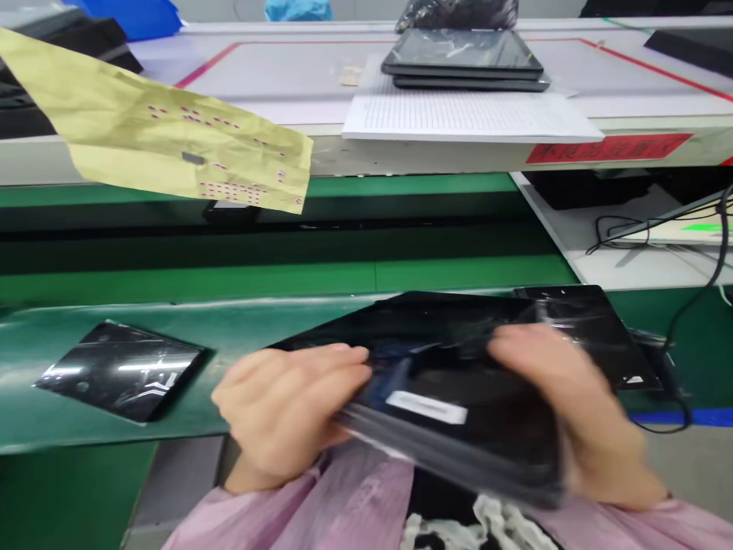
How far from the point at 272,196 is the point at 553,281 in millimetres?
694

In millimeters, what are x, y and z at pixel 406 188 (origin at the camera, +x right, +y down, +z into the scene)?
(130, -365, 767)

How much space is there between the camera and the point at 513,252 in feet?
2.41

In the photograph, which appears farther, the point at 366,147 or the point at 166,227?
the point at 166,227

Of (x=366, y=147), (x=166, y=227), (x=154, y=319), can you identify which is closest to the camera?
(x=366, y=147)

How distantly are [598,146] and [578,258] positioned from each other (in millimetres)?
568

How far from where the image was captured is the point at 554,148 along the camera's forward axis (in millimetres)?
216

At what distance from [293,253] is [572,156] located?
0.72 metres

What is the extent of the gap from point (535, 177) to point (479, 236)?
345mm

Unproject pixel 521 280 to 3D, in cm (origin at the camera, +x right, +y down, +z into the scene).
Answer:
(41.0, 2.1, 60.7)

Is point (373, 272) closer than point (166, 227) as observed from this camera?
Yes

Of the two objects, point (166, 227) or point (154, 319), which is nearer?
point (154, 319)

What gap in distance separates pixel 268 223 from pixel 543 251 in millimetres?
878

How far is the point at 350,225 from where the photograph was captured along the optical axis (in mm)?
762

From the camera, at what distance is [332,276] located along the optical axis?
2.284 ft

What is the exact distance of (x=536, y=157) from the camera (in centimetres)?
22.3

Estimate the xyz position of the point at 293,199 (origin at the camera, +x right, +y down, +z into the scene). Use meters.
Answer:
(-0.080, -0.110, 0.278)

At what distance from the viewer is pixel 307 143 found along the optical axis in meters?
0.20

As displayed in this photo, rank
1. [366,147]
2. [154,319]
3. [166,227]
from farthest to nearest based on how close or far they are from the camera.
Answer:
1. [166,227]
2. [154,319]
3. [366,147]

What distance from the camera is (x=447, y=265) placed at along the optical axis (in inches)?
27.29

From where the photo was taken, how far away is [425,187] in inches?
30.56

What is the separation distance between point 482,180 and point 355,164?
78.6 centimetres

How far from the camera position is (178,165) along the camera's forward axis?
0.774 feet
